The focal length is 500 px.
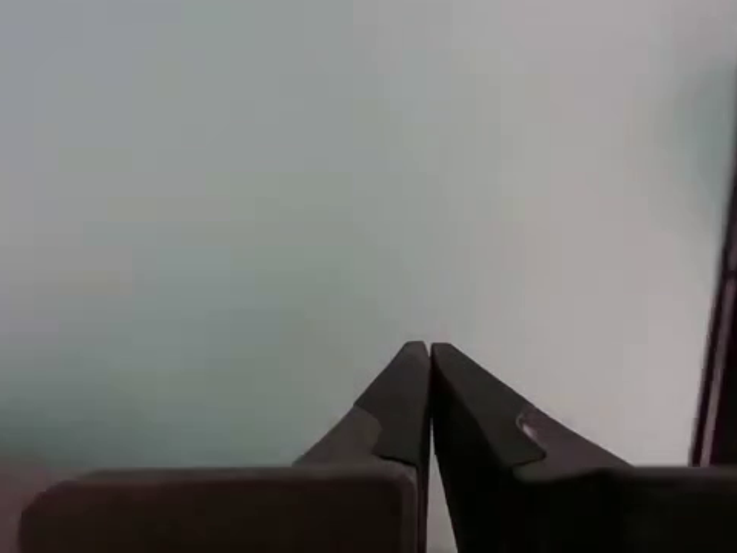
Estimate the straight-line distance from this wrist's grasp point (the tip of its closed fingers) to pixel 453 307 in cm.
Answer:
7.4

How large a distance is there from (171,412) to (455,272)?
104mm

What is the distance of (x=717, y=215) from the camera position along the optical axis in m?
0.246

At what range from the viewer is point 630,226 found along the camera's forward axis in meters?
0.220

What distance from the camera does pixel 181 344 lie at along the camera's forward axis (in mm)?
141

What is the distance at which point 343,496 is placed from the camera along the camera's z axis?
3.5 centimetres

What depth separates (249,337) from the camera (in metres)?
0.149

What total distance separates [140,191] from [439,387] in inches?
3.93

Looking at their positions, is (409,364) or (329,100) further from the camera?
(329,100)

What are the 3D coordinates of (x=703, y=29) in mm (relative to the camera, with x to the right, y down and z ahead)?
(167, -123, 242)

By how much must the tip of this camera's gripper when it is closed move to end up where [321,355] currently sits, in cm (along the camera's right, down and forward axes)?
(-2.8, 0.5, 4.9)

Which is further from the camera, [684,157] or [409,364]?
[684,157]

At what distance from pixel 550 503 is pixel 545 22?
0.677ft

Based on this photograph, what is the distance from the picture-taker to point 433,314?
176 mm

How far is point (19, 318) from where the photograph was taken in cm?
12.5

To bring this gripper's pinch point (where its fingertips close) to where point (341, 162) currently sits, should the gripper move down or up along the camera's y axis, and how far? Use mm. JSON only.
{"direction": "up", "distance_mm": 57}

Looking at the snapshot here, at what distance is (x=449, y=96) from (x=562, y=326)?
0.102 m

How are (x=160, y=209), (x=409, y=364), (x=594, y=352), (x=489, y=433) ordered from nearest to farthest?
(x=489, y=433) → (x=409, y=364) → (x=160, y=209) → (x=594, y=352)

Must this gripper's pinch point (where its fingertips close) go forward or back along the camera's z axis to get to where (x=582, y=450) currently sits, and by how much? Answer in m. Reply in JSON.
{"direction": "back", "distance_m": 0.048}

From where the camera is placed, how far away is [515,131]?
0.635 ft

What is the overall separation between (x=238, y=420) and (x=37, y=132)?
9.3 centimetres

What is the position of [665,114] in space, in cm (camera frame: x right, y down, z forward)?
(14.1, -7.7, 23.0)

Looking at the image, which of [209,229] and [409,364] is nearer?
[409,364]

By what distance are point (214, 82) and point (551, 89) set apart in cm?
13.4

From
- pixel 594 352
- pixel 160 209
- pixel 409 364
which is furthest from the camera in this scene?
pixel 594 352

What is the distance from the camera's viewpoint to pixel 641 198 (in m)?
0.223

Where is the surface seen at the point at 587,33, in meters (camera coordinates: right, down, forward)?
(0.094, -0.104, 0.210)
